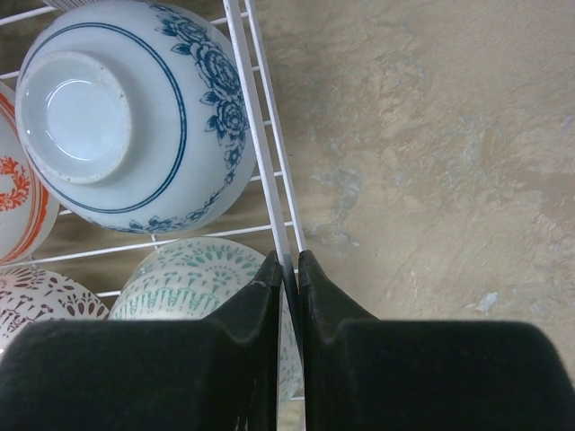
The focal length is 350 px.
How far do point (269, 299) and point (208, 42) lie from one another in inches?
4.50

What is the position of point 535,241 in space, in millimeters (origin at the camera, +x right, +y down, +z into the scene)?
(151, 13, 218)

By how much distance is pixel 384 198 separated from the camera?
0.224 meters

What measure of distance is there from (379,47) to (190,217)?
0.478 ft

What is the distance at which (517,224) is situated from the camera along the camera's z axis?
217 millimetres

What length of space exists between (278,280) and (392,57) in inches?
6.32

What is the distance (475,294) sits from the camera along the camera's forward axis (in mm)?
230

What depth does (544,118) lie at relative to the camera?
20.2cm

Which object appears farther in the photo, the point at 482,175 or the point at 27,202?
the point at 482,175

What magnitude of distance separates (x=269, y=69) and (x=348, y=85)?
0.160ft

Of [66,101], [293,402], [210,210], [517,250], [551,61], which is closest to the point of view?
[66,101]

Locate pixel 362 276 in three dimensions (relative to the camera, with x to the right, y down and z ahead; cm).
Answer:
(4.6, 3.7, 23.8)

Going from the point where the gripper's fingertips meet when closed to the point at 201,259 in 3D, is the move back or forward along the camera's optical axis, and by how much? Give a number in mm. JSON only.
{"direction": "forward", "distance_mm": 20}

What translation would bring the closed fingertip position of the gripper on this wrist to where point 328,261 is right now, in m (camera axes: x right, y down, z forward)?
(0.025, 0.012, 0.089)

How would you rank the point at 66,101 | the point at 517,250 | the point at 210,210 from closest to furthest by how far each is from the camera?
1. the point at 66,101
2. the point at 210,210
3. the point at 517,250

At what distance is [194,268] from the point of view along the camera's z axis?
6.50 inches

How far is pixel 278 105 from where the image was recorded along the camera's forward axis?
0.721 ft

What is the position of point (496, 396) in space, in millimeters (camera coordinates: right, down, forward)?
(18, 15, 31)

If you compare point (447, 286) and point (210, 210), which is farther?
point (447, 286)

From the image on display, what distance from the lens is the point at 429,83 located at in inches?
8.11

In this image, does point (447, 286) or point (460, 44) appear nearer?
point (460, 44)

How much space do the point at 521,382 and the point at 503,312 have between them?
9.31 inches

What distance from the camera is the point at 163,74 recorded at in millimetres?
134

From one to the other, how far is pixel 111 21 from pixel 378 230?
17.8 cm

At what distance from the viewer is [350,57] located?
208 millimetres

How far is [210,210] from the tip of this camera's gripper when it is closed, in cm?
5.0

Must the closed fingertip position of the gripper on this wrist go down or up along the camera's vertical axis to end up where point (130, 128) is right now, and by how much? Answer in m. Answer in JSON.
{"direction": "up", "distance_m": 0.050}
